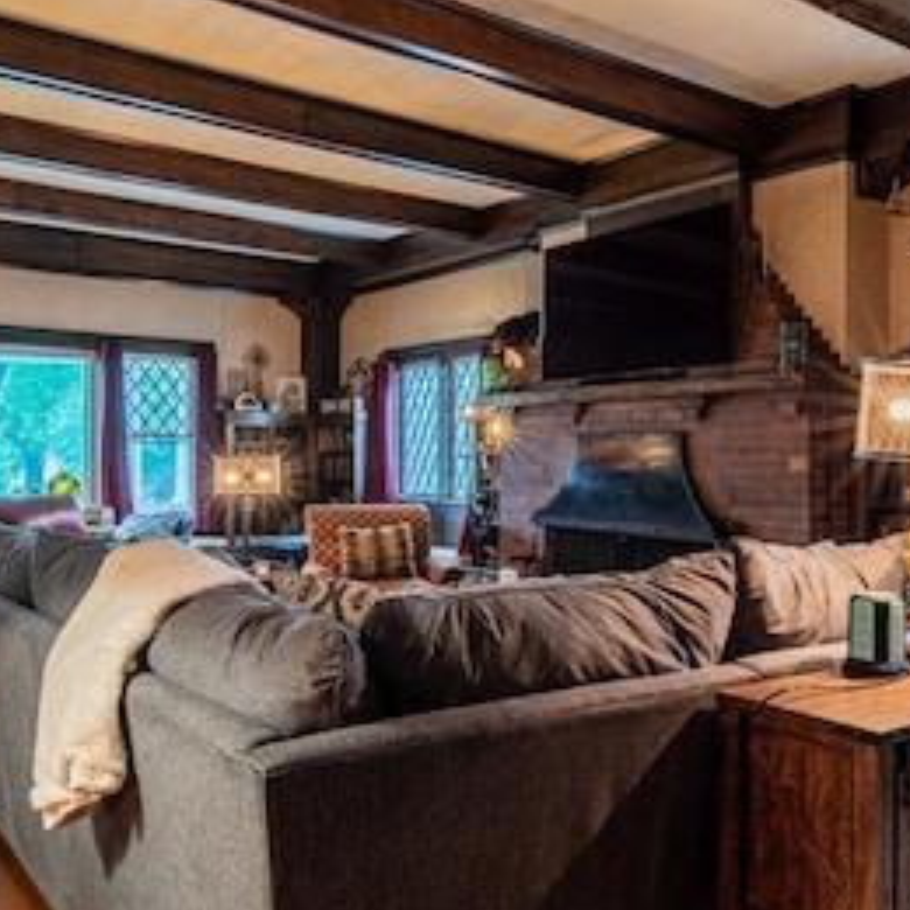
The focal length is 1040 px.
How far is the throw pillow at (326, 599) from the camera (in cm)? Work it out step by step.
Edge pixels: (268, 571), (384, 597)
Actual span ≈ 26.2 cm
Span in pixels = √((384 − 268)² + (597 − 571)²) = 119 px
Distance from the camera = focal length × actual span / span in pixels = 1040 × 26.2 / 119 = 229.0 cm
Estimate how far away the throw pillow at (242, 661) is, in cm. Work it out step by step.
Edge pixels: (170, 612), (365, 710)
Actual span ≈ 35.0 cm
Span in pixels = √((365 − 170)² + (710 − 612)²) = 218 px
Distance from the camera = focal length × actual span / span in pixels = 1040 × 35.0 / 218 = 167.0 cm
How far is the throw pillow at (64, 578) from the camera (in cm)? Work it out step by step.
Edge pixels: (60, 531), (60, 626)
Actual span ≈ 23.7 cm
Span in pixels = 626 − 531 = 95 px
Distance from the camera = focal length × actual span / span in pixels = 1040 × 23.7 / 95 = 259.5 cm
